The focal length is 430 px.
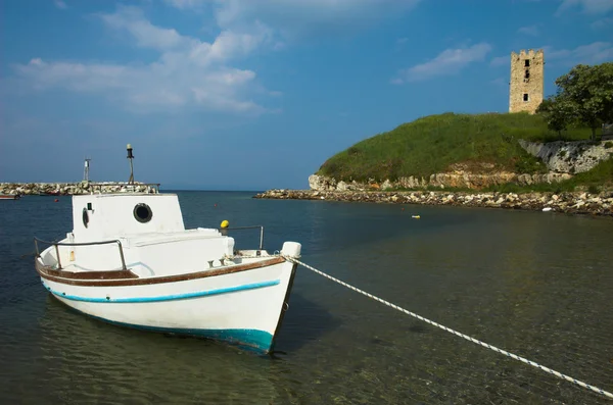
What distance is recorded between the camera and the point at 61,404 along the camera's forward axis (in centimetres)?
683

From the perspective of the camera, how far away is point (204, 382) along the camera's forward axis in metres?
7.41

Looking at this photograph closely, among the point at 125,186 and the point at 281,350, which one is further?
the point at 125,186

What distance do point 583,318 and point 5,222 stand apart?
4180 cm

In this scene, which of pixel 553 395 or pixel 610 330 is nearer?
pixel 553 395

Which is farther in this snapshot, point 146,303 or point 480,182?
point 480,182

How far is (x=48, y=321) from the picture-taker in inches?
429

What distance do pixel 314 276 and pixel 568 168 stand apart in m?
50.5

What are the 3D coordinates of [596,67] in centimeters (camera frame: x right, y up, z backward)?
(3310, 1541, -4878)

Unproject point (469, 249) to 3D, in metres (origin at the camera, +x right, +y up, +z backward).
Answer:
(8.03, -2.32, -21.05)

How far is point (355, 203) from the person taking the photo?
2638 inches

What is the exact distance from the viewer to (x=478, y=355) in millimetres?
8438

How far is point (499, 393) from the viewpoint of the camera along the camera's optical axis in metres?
6.93

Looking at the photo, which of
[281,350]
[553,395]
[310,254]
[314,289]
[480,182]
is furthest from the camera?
[480,182]

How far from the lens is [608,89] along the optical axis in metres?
47.2

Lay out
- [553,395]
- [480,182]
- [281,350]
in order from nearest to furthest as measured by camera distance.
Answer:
[553,395], [281,350], [480,182]

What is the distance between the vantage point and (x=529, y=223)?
32.0 meters

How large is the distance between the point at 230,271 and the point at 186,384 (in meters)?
2.05

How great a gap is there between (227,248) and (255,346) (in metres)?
2.69

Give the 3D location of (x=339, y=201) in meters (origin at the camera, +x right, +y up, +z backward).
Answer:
(5.69, 0.18, -73.19)

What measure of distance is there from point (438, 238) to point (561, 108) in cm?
3682

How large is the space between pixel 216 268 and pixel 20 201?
82307 mm

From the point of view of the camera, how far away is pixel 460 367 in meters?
7.89
